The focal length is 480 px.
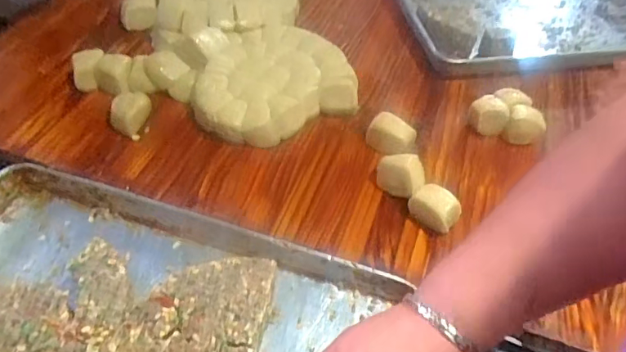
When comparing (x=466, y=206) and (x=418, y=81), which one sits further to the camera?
(x=418, y=81)

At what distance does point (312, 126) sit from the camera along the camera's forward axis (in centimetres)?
74.2

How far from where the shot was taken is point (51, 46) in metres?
0.891

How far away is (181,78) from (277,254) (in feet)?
1.184

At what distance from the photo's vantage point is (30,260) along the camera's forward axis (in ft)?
2.086

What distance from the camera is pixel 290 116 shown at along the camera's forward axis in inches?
29.40

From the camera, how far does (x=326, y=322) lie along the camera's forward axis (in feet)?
1.948

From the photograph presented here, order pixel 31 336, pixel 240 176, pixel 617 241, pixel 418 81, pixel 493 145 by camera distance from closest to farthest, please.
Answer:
1. pixel 617 241
2. pixel 31 336
3. pixel 240 176
4. pixel 493 145
5. pixel 418 81

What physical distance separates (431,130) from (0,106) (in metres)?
0.684

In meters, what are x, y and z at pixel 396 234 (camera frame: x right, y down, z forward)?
(0.113, 0.079, 0.649)

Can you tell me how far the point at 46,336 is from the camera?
1.702 feet

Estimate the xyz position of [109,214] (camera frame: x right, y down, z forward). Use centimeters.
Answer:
(-28.8, 5.4, 67.8)

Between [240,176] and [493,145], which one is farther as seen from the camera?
[493,145]

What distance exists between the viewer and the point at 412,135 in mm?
724

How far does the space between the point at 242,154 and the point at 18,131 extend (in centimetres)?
34.7

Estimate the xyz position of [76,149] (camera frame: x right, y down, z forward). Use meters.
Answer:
(-0.354, -0.040, 0.719)

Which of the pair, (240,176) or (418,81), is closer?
(240,176)

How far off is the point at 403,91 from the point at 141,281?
521 millimetres

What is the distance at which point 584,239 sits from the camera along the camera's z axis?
12.70 inches

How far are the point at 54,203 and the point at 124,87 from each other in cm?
21.8

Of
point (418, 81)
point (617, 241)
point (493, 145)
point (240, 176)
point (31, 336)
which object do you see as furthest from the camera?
point (418, 81)

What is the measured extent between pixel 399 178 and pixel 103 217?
0.419 meters

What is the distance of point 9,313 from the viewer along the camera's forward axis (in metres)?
0.532
